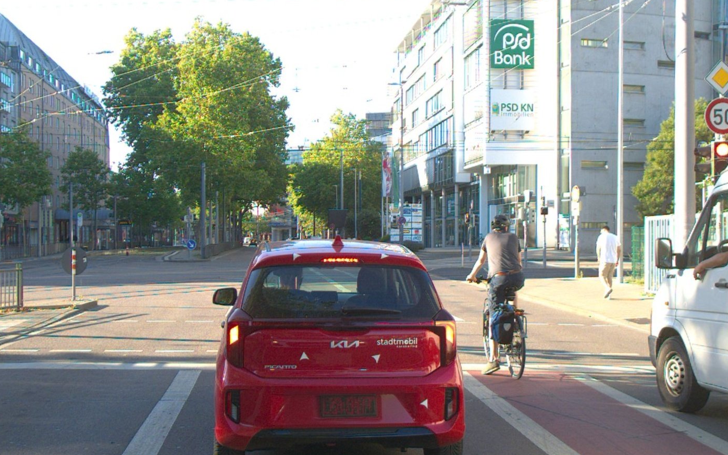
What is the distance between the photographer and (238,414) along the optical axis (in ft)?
16.2

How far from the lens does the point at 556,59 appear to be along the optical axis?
64536 mm

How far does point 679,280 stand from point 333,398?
4.35m

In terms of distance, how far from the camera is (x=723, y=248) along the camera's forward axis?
7.66m

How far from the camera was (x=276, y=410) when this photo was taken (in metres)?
4.99

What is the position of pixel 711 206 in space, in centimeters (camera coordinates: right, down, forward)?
(311, -18, 759)

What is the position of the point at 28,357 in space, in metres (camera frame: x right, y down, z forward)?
(-4.23, 1.56, 10.55)

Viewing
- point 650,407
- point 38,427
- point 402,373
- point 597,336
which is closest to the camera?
point 402,373

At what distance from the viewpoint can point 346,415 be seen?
495 cm

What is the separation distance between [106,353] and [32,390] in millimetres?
2591

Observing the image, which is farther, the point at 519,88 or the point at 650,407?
the point at 519,88

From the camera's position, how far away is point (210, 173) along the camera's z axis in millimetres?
64098

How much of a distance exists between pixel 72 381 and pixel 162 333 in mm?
4342

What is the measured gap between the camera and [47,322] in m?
14.6

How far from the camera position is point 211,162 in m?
63.2

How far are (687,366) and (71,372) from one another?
6502 mm

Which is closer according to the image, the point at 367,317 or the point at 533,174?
the point at 367,317

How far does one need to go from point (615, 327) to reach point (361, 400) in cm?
1138

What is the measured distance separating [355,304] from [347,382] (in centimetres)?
45

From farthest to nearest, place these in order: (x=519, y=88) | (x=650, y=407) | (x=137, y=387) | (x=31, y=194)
(x=519, y=88) > (x=31, y=194) > (x=137, y=387) > (x=650, y=407)

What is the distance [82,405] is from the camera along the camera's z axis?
759 cm

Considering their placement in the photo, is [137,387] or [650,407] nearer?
[650,407]

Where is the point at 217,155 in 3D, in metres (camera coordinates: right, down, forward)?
(-12.09, -5.67, 69.28)
